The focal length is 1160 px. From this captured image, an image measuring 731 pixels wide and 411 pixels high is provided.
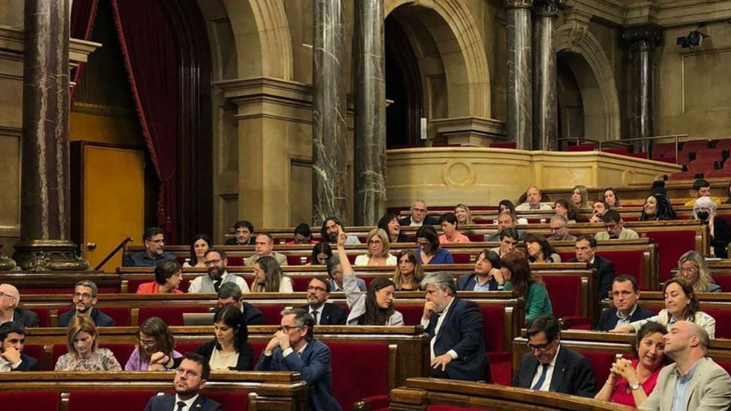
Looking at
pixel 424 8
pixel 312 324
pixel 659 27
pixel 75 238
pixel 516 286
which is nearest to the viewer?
pixel 312 324

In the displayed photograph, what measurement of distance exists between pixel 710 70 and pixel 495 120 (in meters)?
5.53

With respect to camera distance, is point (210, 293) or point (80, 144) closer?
point (210, 293)

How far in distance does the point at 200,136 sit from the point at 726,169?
24.5 feet

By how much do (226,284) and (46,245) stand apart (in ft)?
11.1

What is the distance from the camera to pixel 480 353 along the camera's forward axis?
563 centimetres

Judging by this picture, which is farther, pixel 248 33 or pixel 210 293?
pixel 248 33

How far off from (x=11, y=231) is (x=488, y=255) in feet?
16.7

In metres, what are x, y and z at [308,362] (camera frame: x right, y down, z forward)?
(-0.24, 0.65, 4.76)

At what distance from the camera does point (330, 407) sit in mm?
4709

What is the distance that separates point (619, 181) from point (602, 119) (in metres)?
5.44

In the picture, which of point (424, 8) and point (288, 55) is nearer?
point (288, 55)

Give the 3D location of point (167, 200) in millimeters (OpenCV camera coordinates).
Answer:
(-2214, -50, 12975)

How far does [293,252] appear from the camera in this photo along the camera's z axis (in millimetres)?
9311

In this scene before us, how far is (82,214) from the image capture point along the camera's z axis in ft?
40.2

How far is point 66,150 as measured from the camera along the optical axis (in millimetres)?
9099

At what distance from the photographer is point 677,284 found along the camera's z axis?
4983mm

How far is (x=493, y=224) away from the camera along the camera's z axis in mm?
10943

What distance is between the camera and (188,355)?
4214mm

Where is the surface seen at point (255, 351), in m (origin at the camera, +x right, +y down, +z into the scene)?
(-0.49, 0.65, 5.18)

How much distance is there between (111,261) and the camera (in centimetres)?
1244

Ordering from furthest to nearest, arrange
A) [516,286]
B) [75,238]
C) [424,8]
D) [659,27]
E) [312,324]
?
1. [659,27]
2. [424,8]
3. [75,238]
4. [516,286]
5. [312,324]

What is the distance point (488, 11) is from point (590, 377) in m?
13.0
